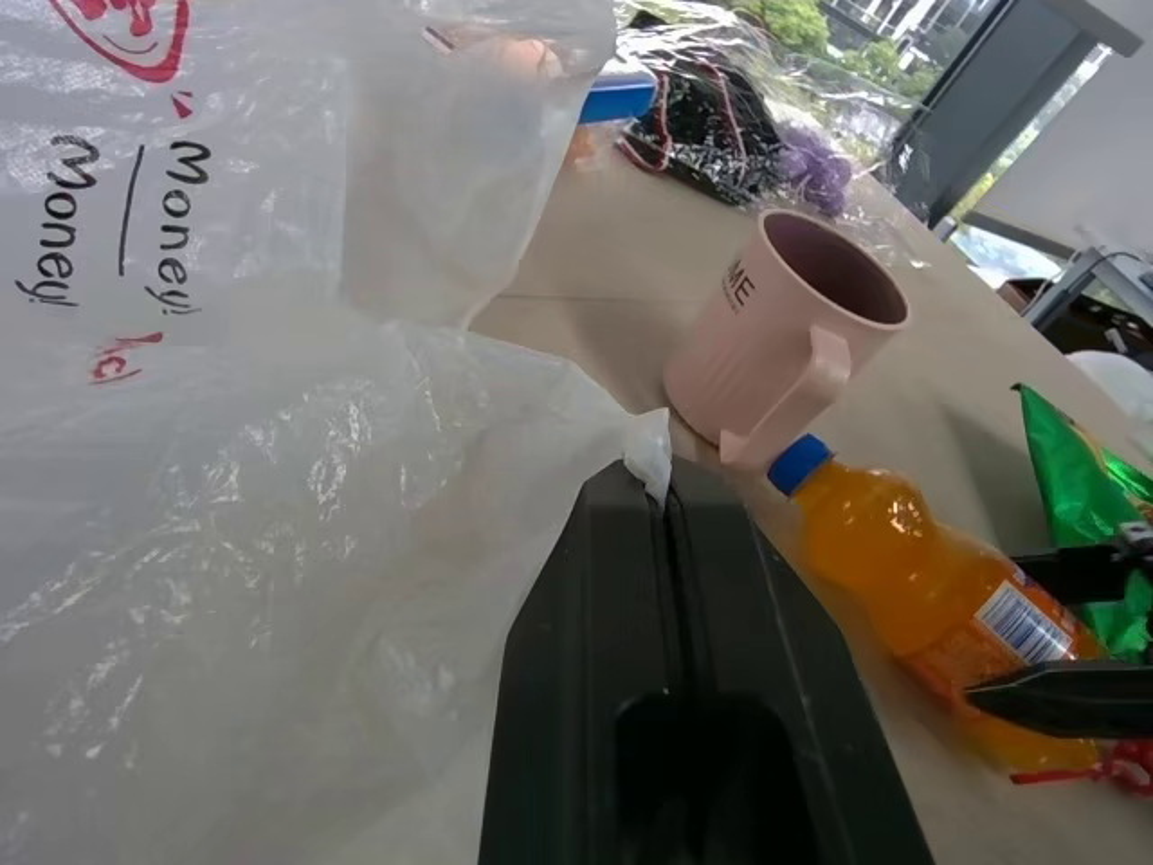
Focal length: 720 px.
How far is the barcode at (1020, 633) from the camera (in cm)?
27.2
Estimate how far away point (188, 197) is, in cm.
15.7
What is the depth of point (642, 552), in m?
0.07
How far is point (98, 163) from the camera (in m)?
0.15
